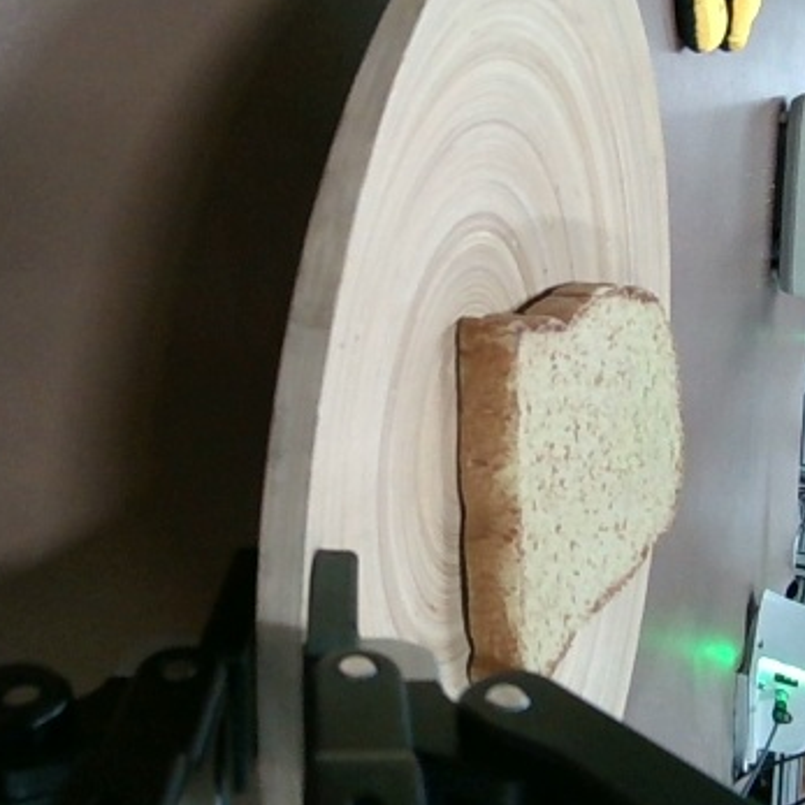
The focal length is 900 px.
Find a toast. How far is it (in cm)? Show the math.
Location: (574, 451)
Edge pixels: (566, 284), (574, 639)
Apparent size = √((574 - 566)² + (639 - 284)²) = 355 px
True size ≈ 11.4 cm
Distance = focal length · true size / apparent size = 900 · 11.4 / 355 = 28.9 cm
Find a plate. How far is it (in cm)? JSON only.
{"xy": [504, 147], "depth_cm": 25.7}
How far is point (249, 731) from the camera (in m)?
0.133
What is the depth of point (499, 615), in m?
0.257
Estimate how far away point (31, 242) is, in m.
0.151
